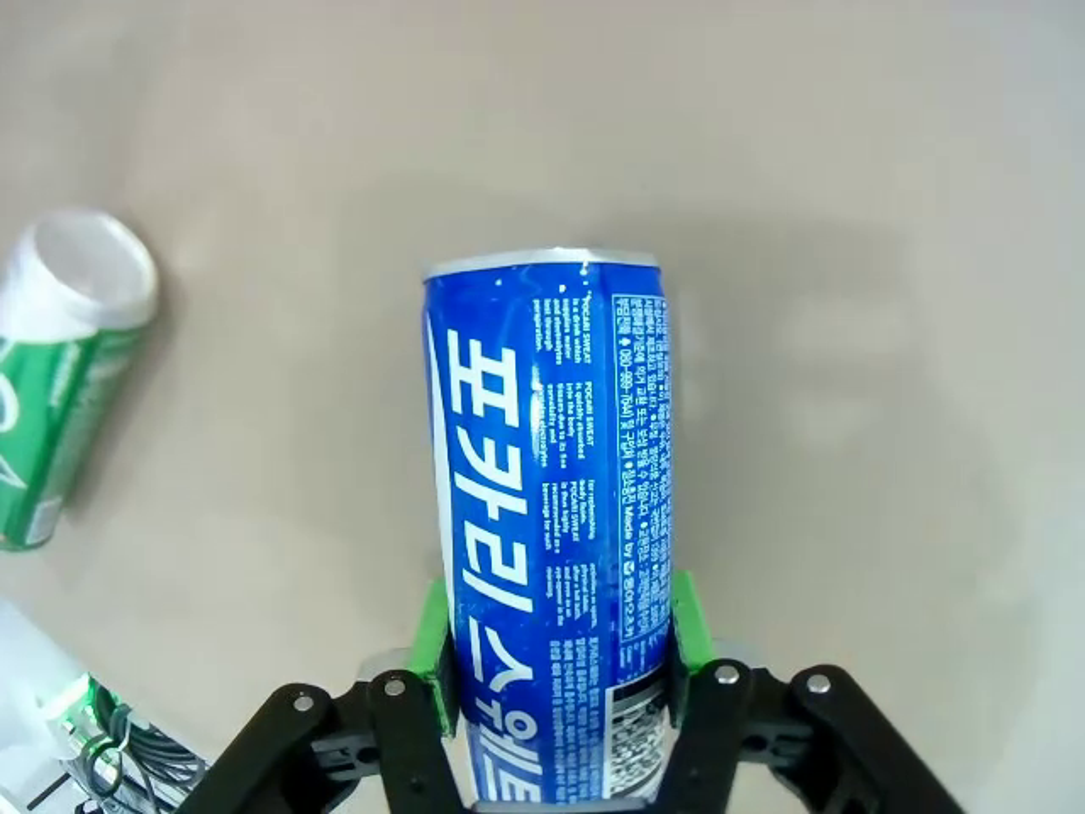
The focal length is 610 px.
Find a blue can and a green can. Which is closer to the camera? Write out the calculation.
Blue can: at (551, 528), depth ≈ 10.1 cm
Green can: at (66, 382), depth ≈ 14.6 cm
Depths: 10.1 < 14.6
Answer: blue can
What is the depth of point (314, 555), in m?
0.18
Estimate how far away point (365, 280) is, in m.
0.16
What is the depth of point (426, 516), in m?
0.17
